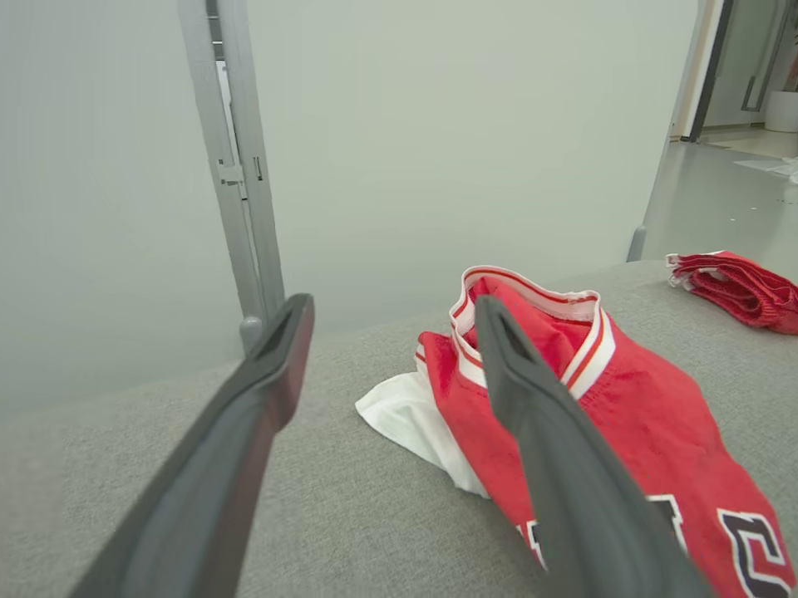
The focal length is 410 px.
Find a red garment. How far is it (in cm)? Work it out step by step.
Position in the image: (770, 304)
Opposite edges: (755, 326), (777, 274)
Span in pixels = √((777 − 755)² + (326 − 274)²) = 56 px
Physical span ≈ 5.7 cm
Depth = focal length × physical span / span in pixels = 410 × 5.7 / 56 = 41.7 cm
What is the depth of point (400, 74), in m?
0.628
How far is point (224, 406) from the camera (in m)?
0.071
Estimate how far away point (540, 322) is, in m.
0.253
